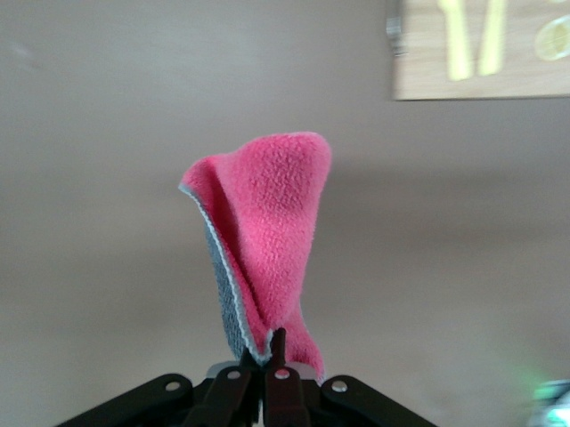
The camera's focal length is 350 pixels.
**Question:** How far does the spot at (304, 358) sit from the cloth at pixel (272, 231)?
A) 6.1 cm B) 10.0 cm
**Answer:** A) 6.1 cm

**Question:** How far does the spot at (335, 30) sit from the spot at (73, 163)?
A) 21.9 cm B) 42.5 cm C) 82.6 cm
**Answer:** B) 42.5 cm

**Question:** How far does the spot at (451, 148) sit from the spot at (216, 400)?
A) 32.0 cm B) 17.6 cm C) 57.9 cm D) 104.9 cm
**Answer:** C) 57.9 cm

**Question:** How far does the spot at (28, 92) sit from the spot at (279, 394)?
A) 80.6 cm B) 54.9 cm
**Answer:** B) 54.9 cm

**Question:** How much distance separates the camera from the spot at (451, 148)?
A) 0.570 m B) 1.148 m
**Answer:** A) 0.570 m

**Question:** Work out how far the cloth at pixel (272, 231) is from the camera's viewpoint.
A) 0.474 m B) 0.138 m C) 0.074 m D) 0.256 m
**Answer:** B) 0.138 m

